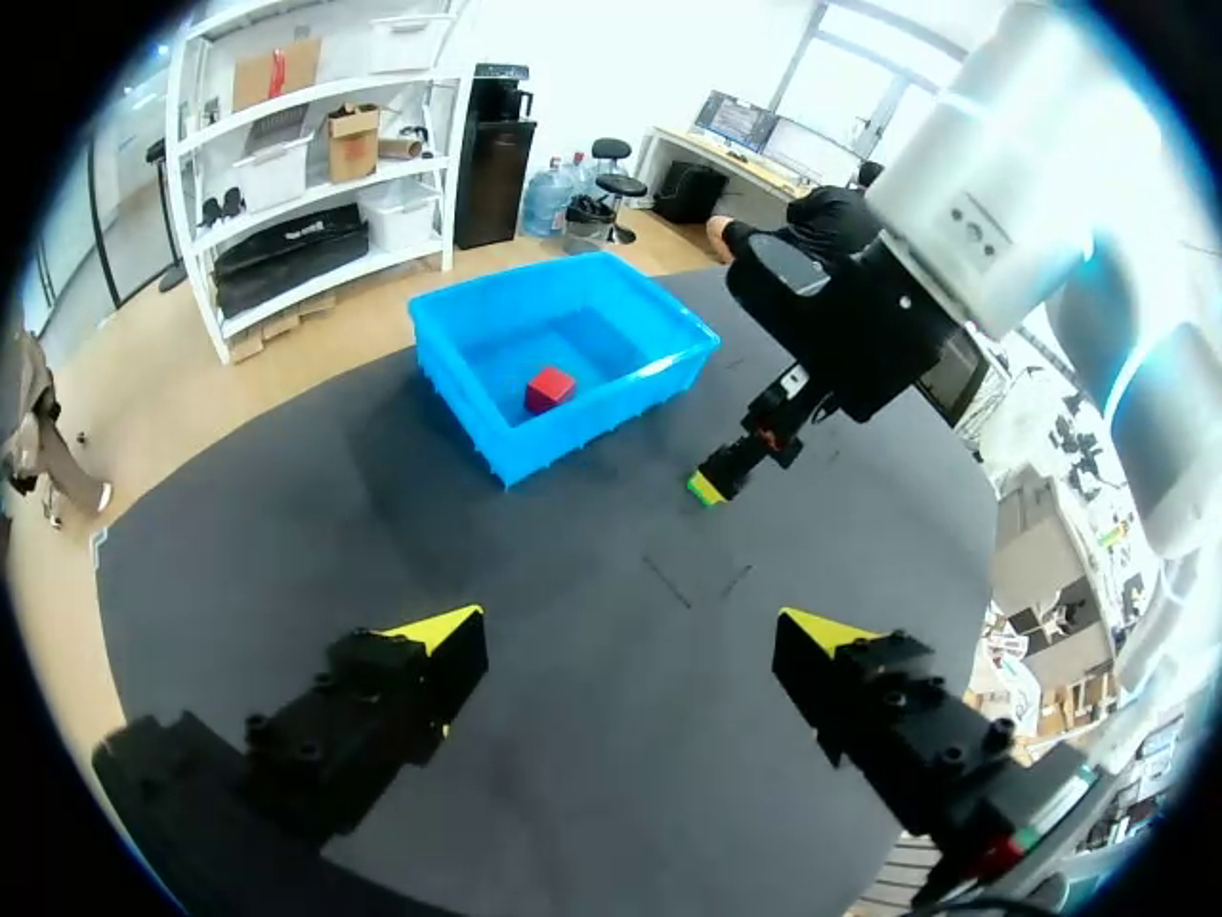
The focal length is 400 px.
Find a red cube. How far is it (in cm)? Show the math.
Location: (548, 386)
Edge pixels: (528, 410), (564, 375)
Apparent span = √((564 - 528)² + (410 - 375)²) = 50 px
Physical span ≈ 4.1 cm
Distance = focal length · physical span / apparent span = 400 · 4.1 / 50 = 32.8 cm
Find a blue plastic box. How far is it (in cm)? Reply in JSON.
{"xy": [587, 316], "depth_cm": 42.4}
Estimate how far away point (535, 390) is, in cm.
30.7
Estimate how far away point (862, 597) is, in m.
0.324
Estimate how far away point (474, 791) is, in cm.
16.3
